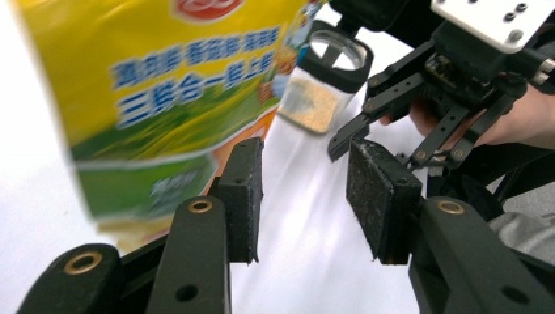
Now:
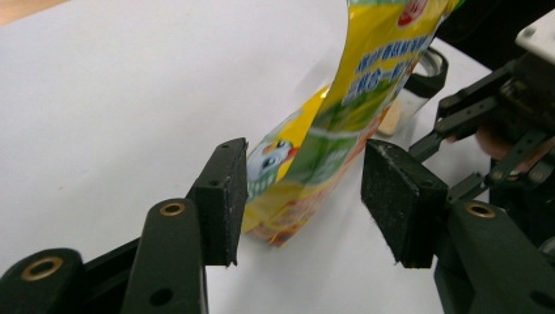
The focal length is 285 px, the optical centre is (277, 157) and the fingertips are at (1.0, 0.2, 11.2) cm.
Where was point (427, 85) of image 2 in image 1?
[348, 79]
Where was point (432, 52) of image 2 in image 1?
[357, 44]
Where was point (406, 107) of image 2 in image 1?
[336, 103]
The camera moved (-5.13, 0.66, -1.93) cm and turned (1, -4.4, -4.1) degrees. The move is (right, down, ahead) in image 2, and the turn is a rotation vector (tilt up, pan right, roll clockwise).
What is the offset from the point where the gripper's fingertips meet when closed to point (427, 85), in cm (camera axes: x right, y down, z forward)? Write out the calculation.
In image 1: (348, 79)
Lens distortion: small
Without the rotation = (348, 79) rotated by (-1, 4.4, 4.1) degrees = (377, 89)
Parallax in x = 377 - 427 = -50 px
Pixels from centre = 377 - 277 = 100 px
Depth = (focal length * move right - pixels from centre * move ahead) / parallax = (285 * (-5.13) - 100 * (-1.93)) / (-50) = (-1462.05 - (-193)) / (-50) = -1269.05 / (-50) = 25.4 cm
Right of the camera = (x - centre x) * depth / focal length = (427 - 277) * 25.4 / 285 = 13.4 cm
Down from the camera = (y - centre y) * depth / focal length = (85 - 157) * 25.4 / 285 = -6.4 cm
Offset = (right, down, depth) - fingertips = (13.4, -6.4, 25.4) - (1.0, 0.2, 11.2) = (12.4, -6.6, 14.2) cm
Would closing now pinch that exact spot? no
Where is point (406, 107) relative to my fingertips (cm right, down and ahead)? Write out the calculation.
In image 1: (336, 103)
Lens distortion: small
Without the rotation = (336, 103) rotated by (-1, 4.4, 4.1) degrees = (363, 112)
Parallax in x = 363 - 406 = -43 px
Pixels from centre = 363 - 277 = 86 px
Depth = (focal length * move right - pixels from centre * move ahead) / parallax = (285 * (-5.13) - 86 * (-1.93)) / (-43) = (-1462.05 - (-165.98)) / (-43) = -1296.07 / (-43) = 30.1 cm
Right of the camera = (x - centre x) * depth / focal length = (406 - 277) * 30.1 / 285 = 13.6 cm
Down from the camera = (y - centre y) * depth / focal length = (107 - 157) * 30.1 / 285 = -5.3 cm
Offset = (right, down, depth) - fingertips = (13.6, -5.3, 30.1) - (1.0, 0.2, 11.2) = (12.6, -5.5, 18.9) cm
Would closing now pinch that exact spot? no
